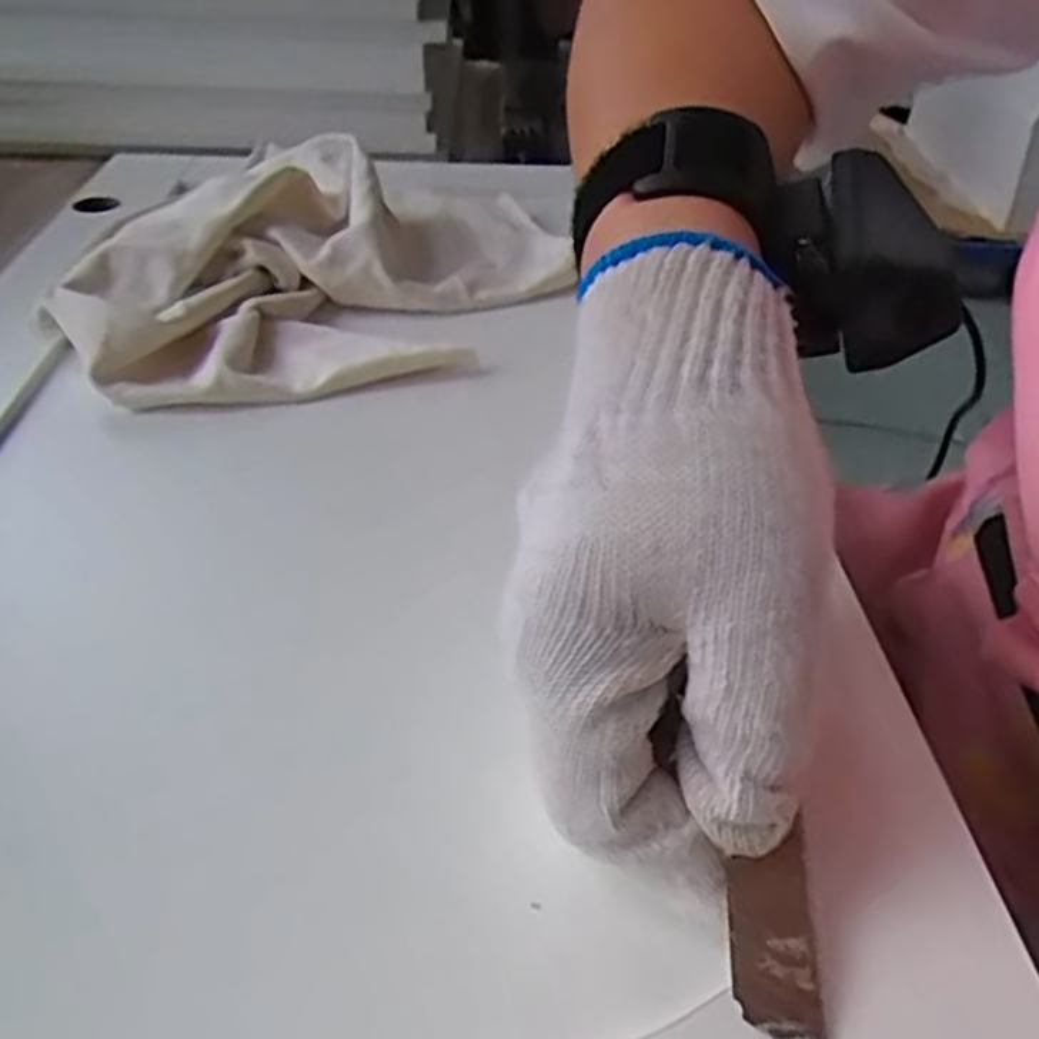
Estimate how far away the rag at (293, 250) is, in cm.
44.6
